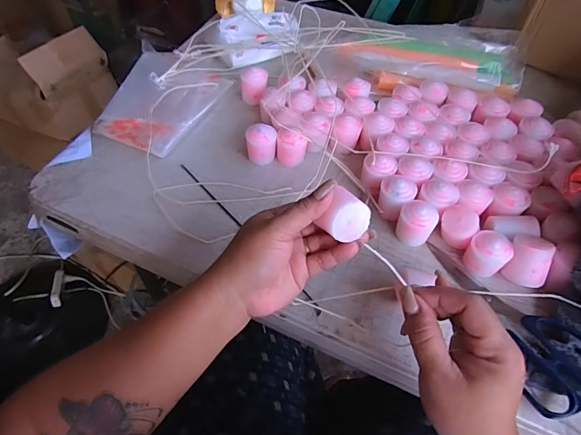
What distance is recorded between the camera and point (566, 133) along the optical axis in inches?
19.81

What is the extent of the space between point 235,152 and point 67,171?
21.8cm

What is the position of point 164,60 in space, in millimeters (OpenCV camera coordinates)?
(-202, -250, 614)

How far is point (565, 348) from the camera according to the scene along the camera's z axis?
363 mm

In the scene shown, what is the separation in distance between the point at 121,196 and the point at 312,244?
0.260 metres

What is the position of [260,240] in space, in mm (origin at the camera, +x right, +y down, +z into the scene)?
(-23, 18, 291)

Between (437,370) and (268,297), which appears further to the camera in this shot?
(268,297)

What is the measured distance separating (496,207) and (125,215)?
0.415 meters

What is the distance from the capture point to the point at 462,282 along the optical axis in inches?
16.26

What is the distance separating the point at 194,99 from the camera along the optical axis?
0.554m

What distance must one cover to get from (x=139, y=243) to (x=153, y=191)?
71 mm

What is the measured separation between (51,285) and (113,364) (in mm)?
992

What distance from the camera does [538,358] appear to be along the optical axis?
1.180ft

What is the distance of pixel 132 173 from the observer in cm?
48.2

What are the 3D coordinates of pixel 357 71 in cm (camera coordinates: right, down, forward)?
(9.8, -21.5, 58.4)

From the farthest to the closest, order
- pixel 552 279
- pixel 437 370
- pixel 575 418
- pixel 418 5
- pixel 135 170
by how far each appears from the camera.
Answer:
pixel 418 5
pixel 135 170
pixel 552 279
pixel 575 418
pixel 437 370

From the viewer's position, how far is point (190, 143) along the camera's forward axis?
1.702ft

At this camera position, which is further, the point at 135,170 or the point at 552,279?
the point at 135,170

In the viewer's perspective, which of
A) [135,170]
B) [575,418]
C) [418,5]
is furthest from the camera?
[418,5]

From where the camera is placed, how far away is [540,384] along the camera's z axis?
354 millimetres

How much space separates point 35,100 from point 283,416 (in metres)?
1.247

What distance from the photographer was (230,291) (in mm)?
291

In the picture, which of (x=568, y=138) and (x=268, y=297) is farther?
(x=568, y=138)
